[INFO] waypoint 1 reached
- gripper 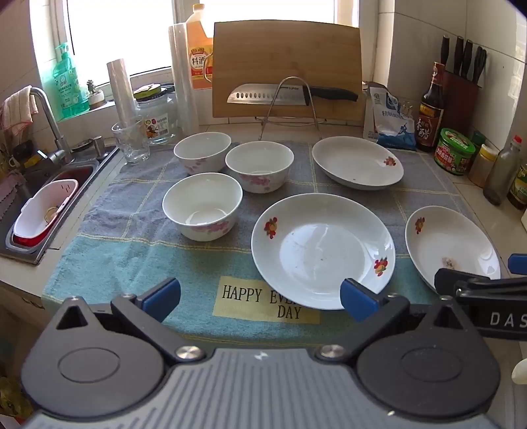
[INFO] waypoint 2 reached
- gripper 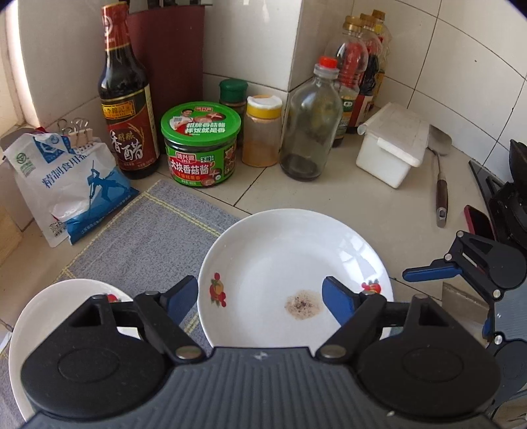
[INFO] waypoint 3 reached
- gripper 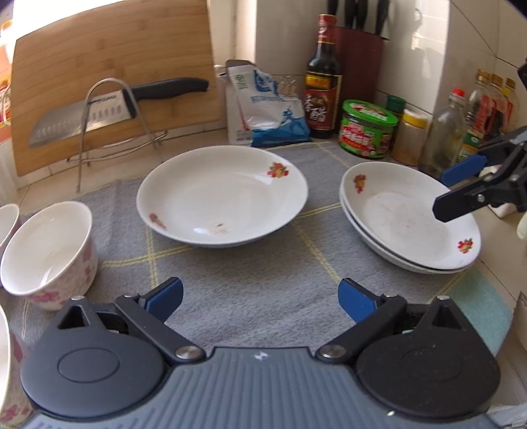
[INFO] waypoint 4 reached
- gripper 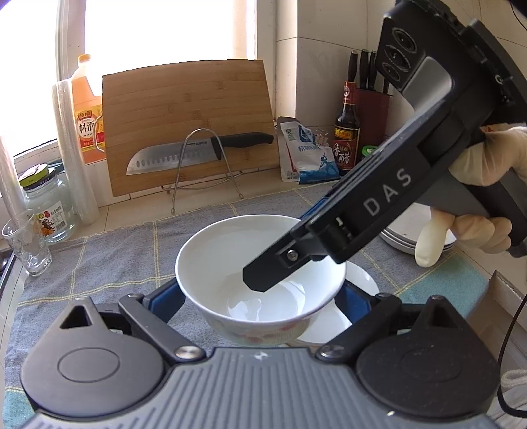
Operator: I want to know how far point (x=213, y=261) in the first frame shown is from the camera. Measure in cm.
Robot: Approx. 31.3 cm.
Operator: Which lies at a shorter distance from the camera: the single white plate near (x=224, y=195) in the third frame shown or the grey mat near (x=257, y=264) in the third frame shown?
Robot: The grey mat.
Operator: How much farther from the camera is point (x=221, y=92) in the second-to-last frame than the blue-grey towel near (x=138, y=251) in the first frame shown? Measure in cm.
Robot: 8.3 cm.
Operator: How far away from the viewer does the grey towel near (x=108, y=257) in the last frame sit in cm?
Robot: Approx. 34.0 cm.
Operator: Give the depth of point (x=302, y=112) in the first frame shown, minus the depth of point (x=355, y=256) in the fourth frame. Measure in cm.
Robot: 16.8 cm.
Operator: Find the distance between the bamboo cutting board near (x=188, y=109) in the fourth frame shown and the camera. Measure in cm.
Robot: Approx. 43.2 cm.
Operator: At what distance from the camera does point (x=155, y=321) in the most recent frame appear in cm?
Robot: Approx. 7.6 cm.
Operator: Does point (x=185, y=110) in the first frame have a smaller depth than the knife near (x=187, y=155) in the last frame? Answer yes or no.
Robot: No.
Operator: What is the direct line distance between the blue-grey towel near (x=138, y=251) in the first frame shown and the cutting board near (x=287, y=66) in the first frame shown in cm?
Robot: Approx. 48.8 cm.
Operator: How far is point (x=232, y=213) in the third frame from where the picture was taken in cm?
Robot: Approx. 26.3 cm.
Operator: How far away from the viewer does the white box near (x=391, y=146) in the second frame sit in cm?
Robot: Approx. 31.5 cm.
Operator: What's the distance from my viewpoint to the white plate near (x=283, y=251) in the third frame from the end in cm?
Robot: Approx. 25.7 cm.
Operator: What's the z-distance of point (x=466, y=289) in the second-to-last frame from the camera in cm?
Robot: Approx. 18.7 cm.
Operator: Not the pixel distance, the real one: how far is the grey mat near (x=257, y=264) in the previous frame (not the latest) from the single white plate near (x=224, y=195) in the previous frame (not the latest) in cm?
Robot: Approx. 10.7 cm.
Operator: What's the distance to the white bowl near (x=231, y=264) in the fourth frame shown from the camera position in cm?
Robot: Approx. 18.6 cm.
